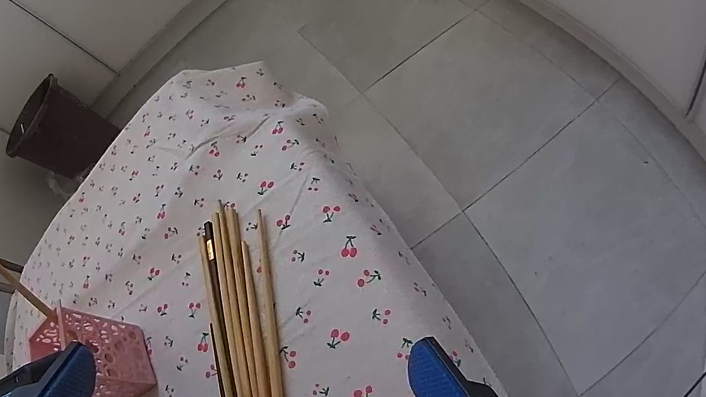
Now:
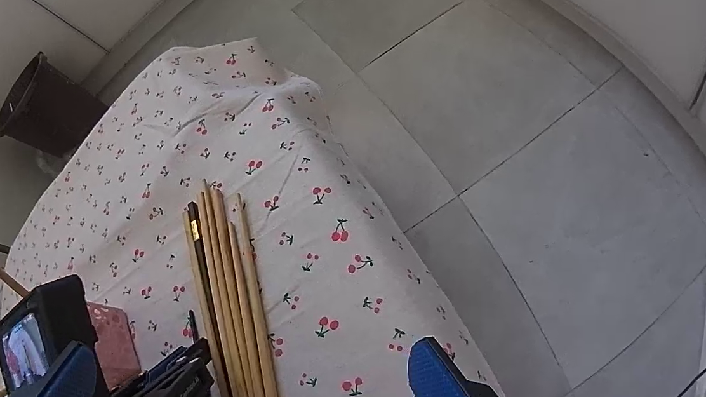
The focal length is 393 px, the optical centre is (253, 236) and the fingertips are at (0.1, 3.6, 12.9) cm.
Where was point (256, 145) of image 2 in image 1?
[267, 166]
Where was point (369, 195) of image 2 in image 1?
[377, 212]
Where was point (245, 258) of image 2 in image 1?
[259, 275]
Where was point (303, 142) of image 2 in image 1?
[313, 163]
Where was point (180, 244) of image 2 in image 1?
[195, 263]
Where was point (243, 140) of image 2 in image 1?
[255, 162]
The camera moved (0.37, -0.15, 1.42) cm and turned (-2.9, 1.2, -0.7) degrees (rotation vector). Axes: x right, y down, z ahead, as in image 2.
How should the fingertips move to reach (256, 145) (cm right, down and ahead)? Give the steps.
Same point in image 1: (267, 166)
Lens distortion: small
Corrected for the turn = (267, 166) rotated by (2.9, -1.2, 0.7) degrees = (260, 145)
Shift in x = 260 - 256 = 4 px, too small to triangulate
Depth by eye ≈ 34.4 cm
Right of the camera = (x - centre x) * depth / focal length = (256 - 253) * 34.4 / 393 = 0.3 cm
Down from the camera = (y - centre y) * depth / focal length = (145 - 236) * 34.4 / 393 = -8.0 cm
From the fingertips = (right, down, depth) - fingertips = (0.3, -8.0, 34.4) - (0.1, 3.6, 12.9) = (0.2, -11.6, 21.5) cm
Between the fingers? no
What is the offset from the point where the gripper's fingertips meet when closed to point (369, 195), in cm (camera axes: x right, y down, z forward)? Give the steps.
Same point in image 1: (377, 212)
Lens distortion: small
Corrected for the turn = (377, 212) rotated by (2.9, -1.2, 0.7) degrees = (369, 194)
Shift in y = 194 - 195 = -1 px, too small to triangulate
Depth by eye ≈ 29.8 cm
Right of the camera ≈ 9.2 cm
Down from the camera ≈ -3.3 cm
From the fingertips = (right, down, depth) - fingertips = (9.2, -3.3, 29.8) - (0.1, 3.6, 12.9) = (9.1, -6.9, 16.9) cm
Between the fingers? no
